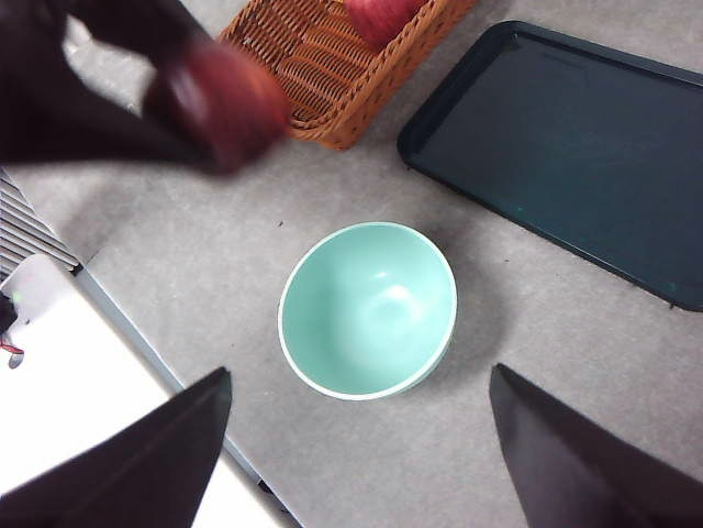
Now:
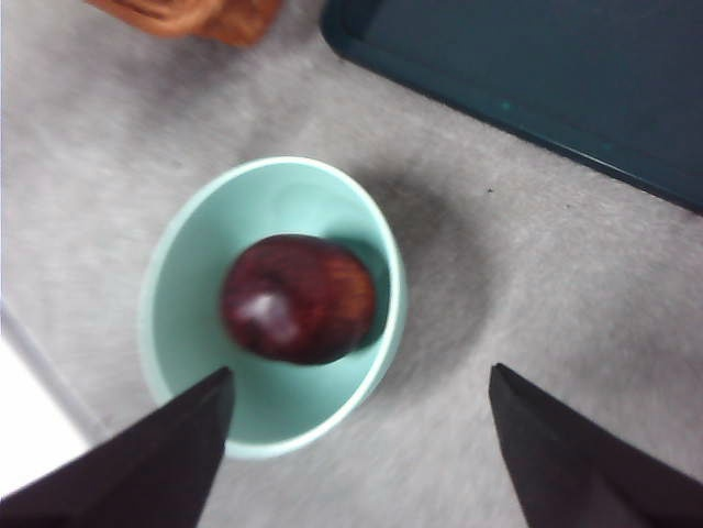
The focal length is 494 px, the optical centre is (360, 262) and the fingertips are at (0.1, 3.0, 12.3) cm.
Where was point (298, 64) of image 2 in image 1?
[377, 166]
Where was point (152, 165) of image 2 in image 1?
[262, 223]
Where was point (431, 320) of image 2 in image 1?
[463, 340]
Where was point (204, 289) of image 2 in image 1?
[309, 305]
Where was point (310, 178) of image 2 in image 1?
[396, 236]
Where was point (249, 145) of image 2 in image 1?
[338, 216]
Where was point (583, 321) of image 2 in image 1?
[564, 346]
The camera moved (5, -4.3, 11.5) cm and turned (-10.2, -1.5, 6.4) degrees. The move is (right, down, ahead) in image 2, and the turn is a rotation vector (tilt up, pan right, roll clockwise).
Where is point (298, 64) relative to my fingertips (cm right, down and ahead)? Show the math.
Same point in image 1: (377, 166)
Lens distortion: small
Without the rotation = (377, 166) rotated by (10.2, 1.5, -6.4) degrees = (375, 68)
Shift in x = 375 - 298 = 77 px
Pixels from centre = 375 - 360 = 15 px
Depth = (focal length * move right - pixels from centre * move ahead) / shift = (494 * 5 - 15 * 11.5) / 77 = (2470 - 172.5) / 77 = 2297.5 / 77 = 29.8 cm
Right of the camera = (x - centre x) * depth / focal length = (298 - 360) * 29.8 / 494 = -3.7 cm
Down from the camera = (y - centre y) * depth / focal length = (64 - 262) * 29.8 / 494 = -11.9 cm
Offset = (right, down, depth) - fingertips = (-3.7, -11.9, 29.8) - (0.1, 3.0, 12.3) = (-3.8, -14.9, 17.5) cm
Between the fingers? no
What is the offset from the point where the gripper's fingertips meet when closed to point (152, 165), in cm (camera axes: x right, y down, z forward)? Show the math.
Same point in image 1: (262, 223)
Lens distortion: small
Without the rotation = (262, 223) rotated by (10.2, 1.5, -6.4) degrees = (264, 144)
Shift in x = 264 - 152 = 112 px
Pixels from centre = 264 - 360 = -96 px
Depth = (focal length * move right - pixels from centre * move ahead) / shift = (494 * 5 - (-96) * 11.5) / 112 = (2470 - (-1104)) / 112 = 3574 / 112 = 31.9 cm
Right of the camera = (x - centre x) * depth / focal length = (152 - 360) * 31.9 / 494 = -13.4 cm
Down from the camera = (y - centre y) * depth / focal length = (165 - 262) * 31.9 / 494 = -6.3 cm
Offset = (right, down, depth) - fingertips = (-13.4, -6.3, 31.9) - (0.1, 3.0, 12.3) = (-13.5, -9.3, 19.6) cm
Between the fingers? no
